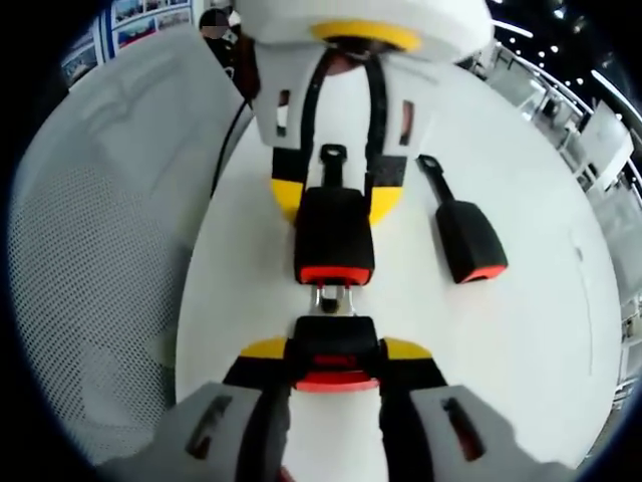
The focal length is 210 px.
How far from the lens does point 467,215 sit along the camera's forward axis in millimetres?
155

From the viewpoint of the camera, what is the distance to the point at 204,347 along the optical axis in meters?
0.120

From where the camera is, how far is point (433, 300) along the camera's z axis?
146mm

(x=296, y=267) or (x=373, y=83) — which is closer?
(x=373, y=83)

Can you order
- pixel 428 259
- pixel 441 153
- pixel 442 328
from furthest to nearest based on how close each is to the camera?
1. pixel 441 153
2. pixel 428 259
3. pixel 442 328

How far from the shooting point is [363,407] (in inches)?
4.31

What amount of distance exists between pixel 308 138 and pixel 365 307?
0.381 ft

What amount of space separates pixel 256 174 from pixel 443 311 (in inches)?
8.28

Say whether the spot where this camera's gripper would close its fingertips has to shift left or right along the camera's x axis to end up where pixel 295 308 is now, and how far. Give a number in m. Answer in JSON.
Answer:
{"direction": "left", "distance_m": 0.026}

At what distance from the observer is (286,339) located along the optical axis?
101 mm

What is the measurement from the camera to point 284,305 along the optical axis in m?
0.140

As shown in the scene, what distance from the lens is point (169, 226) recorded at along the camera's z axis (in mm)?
152

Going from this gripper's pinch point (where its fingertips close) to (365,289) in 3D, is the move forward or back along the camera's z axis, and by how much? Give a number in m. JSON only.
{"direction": "forward", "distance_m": 0.023}

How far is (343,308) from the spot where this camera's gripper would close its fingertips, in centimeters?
2.5

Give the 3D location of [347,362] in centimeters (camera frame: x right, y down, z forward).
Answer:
(1.0, 6.3, 10.2)

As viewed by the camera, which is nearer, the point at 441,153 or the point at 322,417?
the point at 322,417

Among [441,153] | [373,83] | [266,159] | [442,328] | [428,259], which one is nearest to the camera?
[373,83]

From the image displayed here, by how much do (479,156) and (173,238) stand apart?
419mm

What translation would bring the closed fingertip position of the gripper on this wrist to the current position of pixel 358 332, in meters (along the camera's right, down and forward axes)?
(0.013, -0.012, -0.012)

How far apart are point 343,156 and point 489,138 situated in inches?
13.78

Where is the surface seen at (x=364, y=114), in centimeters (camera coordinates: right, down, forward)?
(5.3, -19.2, 26.6)

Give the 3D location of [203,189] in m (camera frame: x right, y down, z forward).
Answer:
(-0.135, -0.061, 0.195)

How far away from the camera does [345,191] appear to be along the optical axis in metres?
0.157

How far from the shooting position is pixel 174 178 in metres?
0.156

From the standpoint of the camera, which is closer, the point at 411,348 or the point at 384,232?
the point at 411,348

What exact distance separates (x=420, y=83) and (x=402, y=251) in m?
0.125

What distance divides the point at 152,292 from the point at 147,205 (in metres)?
0.073
